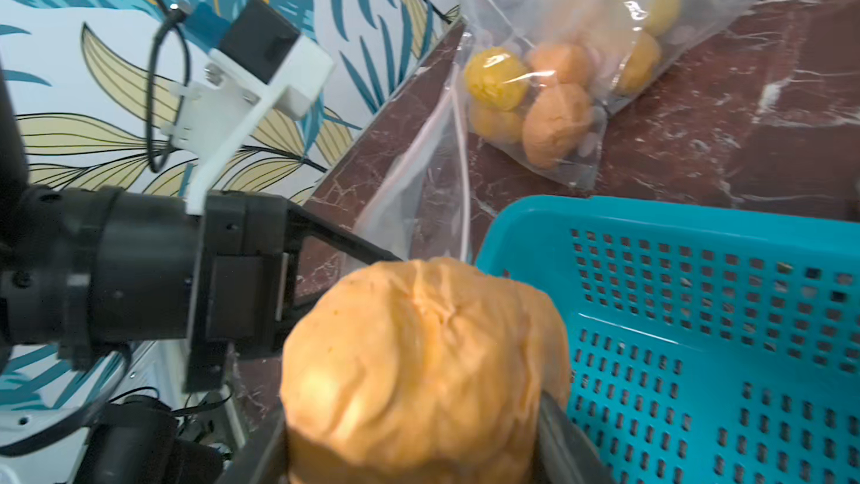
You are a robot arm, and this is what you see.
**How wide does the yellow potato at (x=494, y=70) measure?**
6.7 centimetres

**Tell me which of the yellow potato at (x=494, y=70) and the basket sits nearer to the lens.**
the basket

